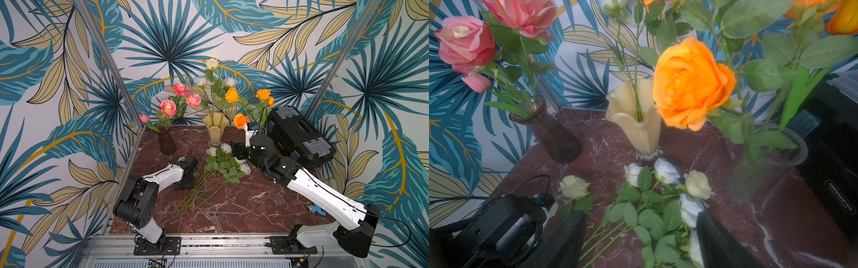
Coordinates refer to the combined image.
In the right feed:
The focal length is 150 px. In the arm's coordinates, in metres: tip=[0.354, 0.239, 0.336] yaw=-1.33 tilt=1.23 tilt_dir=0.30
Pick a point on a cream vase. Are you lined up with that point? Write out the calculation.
Cream vase: pixel (633, 125)
Spot straight below the gripper: (665, 266)
Offset right in the image ≈ -0.034 m
Offset up in the image ≈ 0.196 m
Image right, in the arm's axes = (cos(yaw), sin(yaw)) = (cos(-1.33), sin(-1.33)) = (0.238, -0.971)
Image up, in the arm's axes = (-sin(yaw), cos(yaw)) = (0.971, 0.238)
Move = offset right × image right + offset up × image up = -0.034 × (0.238, -0.971) + 0.196 × (0.971, 0.238) = (0.182, 0.080) m
New position = tip + move = (0.354, 0.239) + (0.182, 0.080) = (0.536, 0.319) m
Distance to move = √(0.182² + 0.080²) = 0.199 m
Lined up (within 0.02 m)? 0.199 ≥ 0.02, so no
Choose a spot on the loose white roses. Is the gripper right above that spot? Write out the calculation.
Loose white roses: pixel (667, 170)
Spot straight below the gripper: (665, 266)
Offset right in the image ≈ 0.027 m
Offset up in the image ≈ 0.174 m
Image right, in the arm's axes = (cos(yaw), sin(yaw)) = (cos(-1.33), sin(-1.33)) = (0.238, -0.971)
Image up, in the arm's axes = (-sin(yaw), cos(yaw)) = (0.971, 0.238)
Move = offset right × image right + offset up × image up = 0.027 × (0.238, -0.971) + 0.174 × (0.971, 0.238) = (0.175, 0.015) m
New position = tip + move = (0.354, 0.239) + (0.175, 0.015) = (0.529, 0.254) m
Distance to move = √(0.175² + 0.015²) = 0.176 m
Lined up (within 0.02 m)? 0.176 ≥ 0.02, so no
